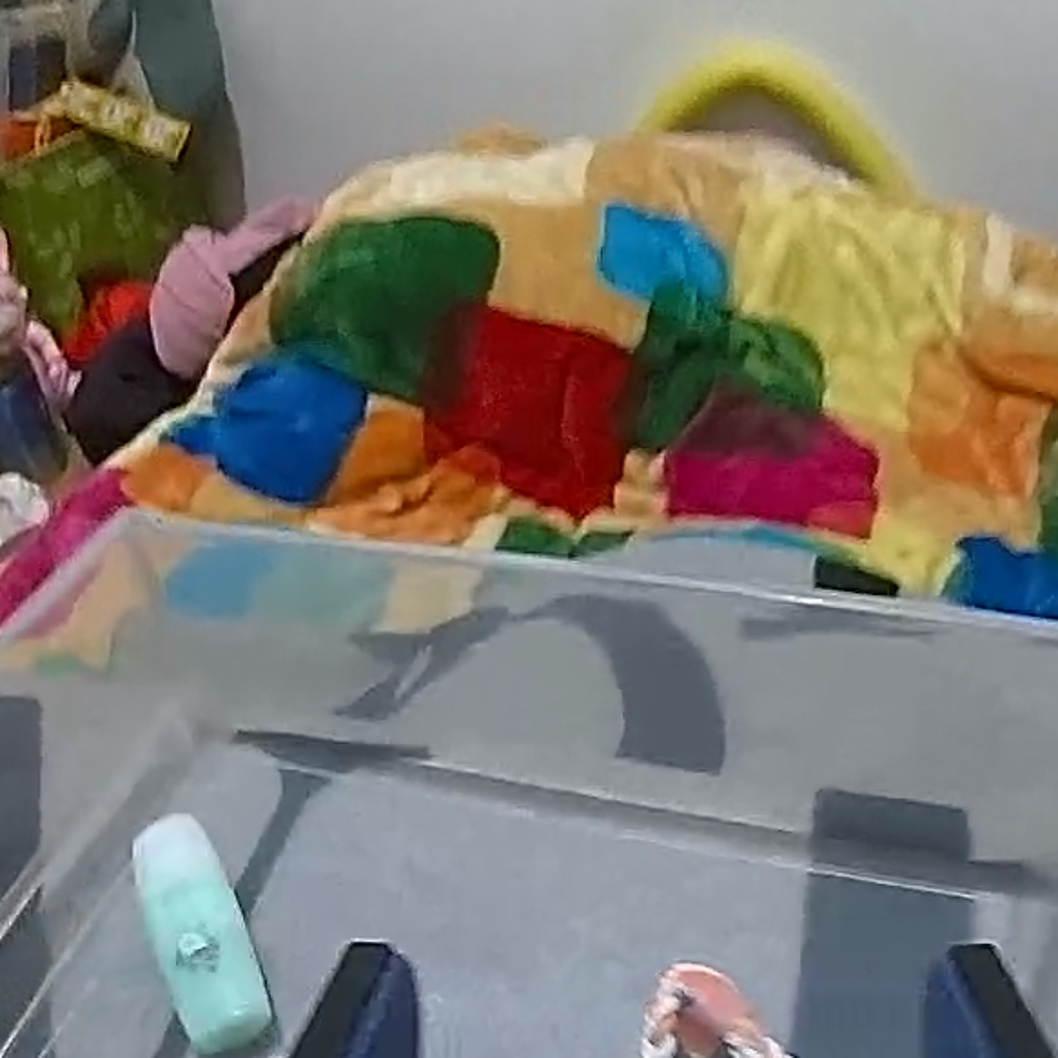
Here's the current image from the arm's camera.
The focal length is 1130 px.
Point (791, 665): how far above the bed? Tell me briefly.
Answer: Its height is 0.056m.
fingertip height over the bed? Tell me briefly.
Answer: The drop is 0.103m.
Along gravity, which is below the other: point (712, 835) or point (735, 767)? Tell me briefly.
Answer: It's point (712, 835).
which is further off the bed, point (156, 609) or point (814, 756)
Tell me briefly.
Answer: Point (156, 609) is higher.
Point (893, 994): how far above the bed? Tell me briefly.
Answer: Its height is 0.000m.
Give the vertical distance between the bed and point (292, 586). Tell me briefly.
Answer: It's 0.062m up.
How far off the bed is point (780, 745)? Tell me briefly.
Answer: It's 0.031m up.
